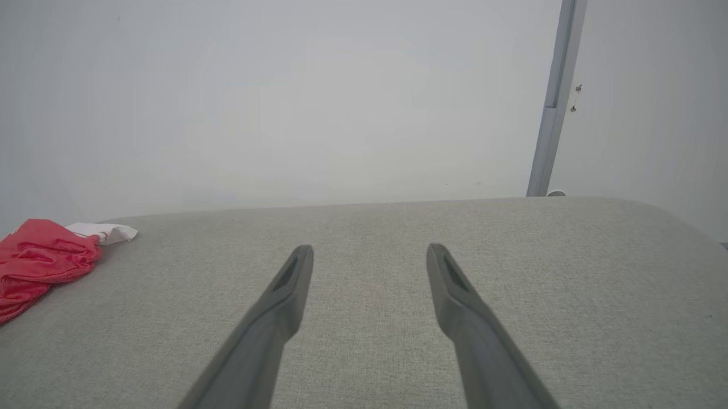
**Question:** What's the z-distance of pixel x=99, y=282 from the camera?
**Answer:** 35.3cm

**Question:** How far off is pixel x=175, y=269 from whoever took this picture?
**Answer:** 35.5cm

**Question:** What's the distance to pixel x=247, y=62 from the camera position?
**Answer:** 52.4cm

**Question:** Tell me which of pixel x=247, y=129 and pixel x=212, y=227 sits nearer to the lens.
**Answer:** pixel x=212, y=227

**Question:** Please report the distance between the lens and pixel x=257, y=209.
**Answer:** 49.5cm

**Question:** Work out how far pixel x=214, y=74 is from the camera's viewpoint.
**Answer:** 53.7cm

